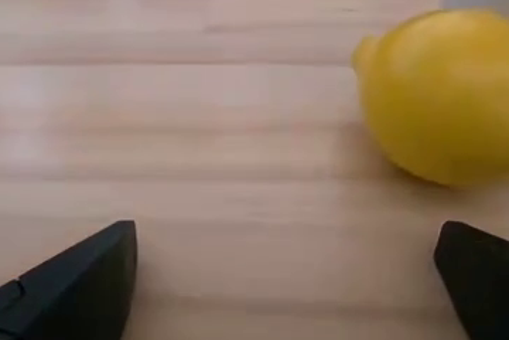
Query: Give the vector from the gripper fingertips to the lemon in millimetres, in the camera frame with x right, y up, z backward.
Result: (37, 28, 14)
